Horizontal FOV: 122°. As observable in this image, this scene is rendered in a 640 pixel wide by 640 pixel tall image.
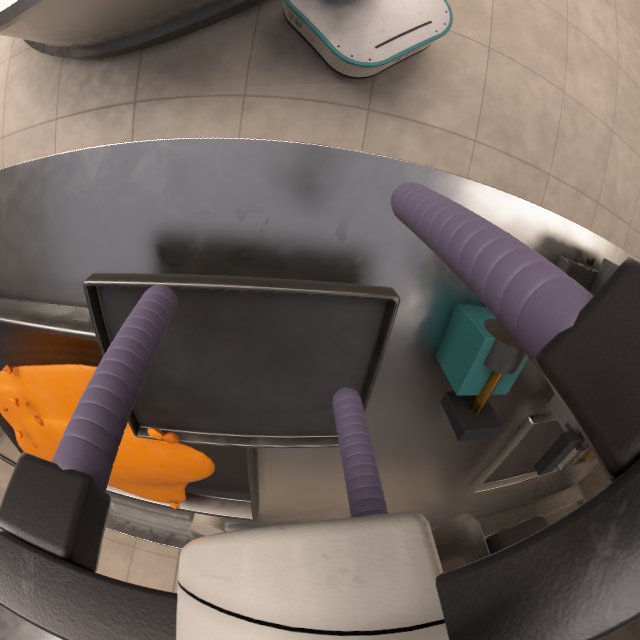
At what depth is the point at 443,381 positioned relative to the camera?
59.3cm

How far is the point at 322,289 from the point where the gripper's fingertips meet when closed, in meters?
0.219

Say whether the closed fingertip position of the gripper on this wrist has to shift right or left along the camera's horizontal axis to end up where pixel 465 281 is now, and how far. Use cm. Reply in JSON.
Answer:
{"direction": "right", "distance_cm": 4.2}

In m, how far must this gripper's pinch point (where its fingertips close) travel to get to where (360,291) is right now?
0.235

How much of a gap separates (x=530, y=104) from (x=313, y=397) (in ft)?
5.272

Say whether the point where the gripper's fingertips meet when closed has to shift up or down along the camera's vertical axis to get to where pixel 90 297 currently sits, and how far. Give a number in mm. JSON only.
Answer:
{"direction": "up", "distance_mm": 23}

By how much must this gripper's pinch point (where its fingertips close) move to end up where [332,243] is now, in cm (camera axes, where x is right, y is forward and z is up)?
(2.6, 29.0, 10.5)

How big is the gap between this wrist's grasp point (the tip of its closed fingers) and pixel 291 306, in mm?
250

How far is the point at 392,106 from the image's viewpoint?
984 mm

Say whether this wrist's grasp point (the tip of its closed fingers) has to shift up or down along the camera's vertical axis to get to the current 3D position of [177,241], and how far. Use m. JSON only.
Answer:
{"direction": "up", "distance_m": 0.113}

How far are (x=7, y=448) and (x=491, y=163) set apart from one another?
12.743ft

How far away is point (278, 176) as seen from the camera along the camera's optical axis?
37.5 cm

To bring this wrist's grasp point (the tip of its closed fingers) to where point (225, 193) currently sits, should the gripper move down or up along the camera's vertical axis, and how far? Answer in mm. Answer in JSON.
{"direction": "up", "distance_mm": 170}

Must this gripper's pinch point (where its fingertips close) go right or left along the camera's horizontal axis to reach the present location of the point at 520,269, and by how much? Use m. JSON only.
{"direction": "right", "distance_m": 0.045}

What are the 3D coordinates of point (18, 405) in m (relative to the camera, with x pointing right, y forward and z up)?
(-0.697, 0.424, -0.198)

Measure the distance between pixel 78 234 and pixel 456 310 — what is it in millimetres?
674

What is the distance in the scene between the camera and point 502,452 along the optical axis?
777 mm

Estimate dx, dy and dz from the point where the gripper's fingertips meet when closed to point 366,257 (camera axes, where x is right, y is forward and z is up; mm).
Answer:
(78, 304, 88)

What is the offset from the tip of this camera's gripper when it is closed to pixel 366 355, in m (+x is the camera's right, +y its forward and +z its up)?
(0.078, 0.308, -0.060)

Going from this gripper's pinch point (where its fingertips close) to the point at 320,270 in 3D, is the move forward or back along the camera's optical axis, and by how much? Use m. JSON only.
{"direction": "forward", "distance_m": 0.311}
